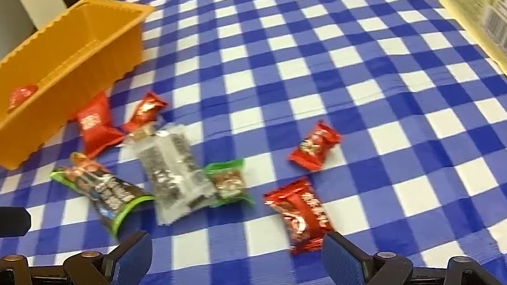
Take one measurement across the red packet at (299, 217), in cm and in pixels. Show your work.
Physical size: about 2.7 cm
Opposite edges: (285, 225), (322, 206)
Size in the image = sqrt((322 - 285)^2 + (225 - 206)^2) = 42 px
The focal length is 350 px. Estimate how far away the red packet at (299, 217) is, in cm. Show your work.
Depth = focal length * physical size / size in the image = 350 * 2.7 / 42 = 22.5 cm
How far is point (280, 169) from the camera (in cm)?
26.5
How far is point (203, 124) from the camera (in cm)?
31.5
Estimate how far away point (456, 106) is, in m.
0.260
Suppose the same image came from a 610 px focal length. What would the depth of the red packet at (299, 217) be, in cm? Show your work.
Depth = focal length * physical size / size in the image = 610 * 2.7 / 42 = 39.2 cm
